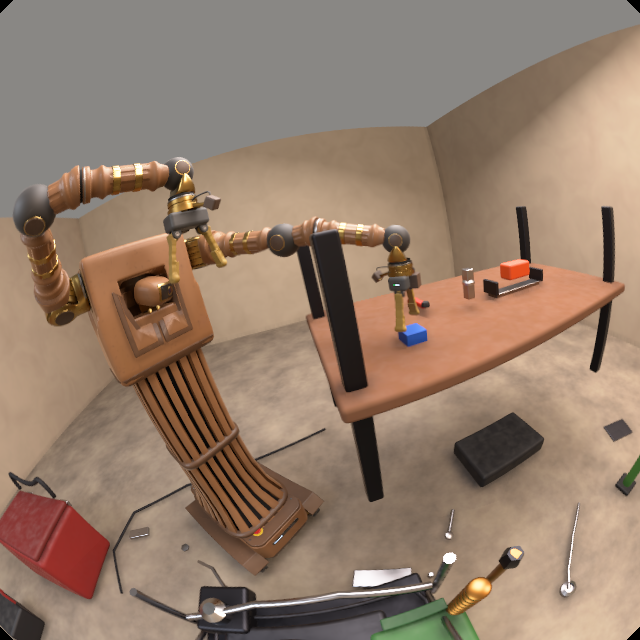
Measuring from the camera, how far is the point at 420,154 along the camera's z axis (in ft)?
10.96

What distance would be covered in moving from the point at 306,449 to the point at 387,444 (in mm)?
472

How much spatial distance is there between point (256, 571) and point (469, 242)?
4160 millimetres

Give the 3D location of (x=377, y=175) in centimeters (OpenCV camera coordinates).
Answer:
(81.9, -205.9, 336.7)

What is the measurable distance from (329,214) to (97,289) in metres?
3.33

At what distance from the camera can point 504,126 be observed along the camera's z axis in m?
1.88

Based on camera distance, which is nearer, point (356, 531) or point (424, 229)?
point (356, 531)

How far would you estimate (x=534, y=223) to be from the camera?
2077 mm

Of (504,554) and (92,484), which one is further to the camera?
(92,484)

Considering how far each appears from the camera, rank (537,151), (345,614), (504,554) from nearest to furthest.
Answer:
(504,554)
(345,614)
(537,151)

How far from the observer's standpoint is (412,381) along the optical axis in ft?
1.69

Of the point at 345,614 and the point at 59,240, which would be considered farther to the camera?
the point at 59,240

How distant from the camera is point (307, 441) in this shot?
151.4 centimetres

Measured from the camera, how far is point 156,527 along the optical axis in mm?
940

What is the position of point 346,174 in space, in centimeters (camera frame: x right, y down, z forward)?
(36.7, -201.3, 331.0)

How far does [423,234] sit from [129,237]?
438.6 cm

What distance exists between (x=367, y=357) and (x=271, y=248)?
0.38 m

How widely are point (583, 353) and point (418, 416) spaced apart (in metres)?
1.55

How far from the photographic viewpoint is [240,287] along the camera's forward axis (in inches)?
139.65

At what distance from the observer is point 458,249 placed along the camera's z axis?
12.045ft

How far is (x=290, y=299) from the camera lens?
12.144ft

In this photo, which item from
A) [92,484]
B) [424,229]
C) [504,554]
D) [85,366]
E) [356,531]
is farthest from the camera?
[424,229]

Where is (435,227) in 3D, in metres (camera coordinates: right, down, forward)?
(1.788, -1.432, 3.704)
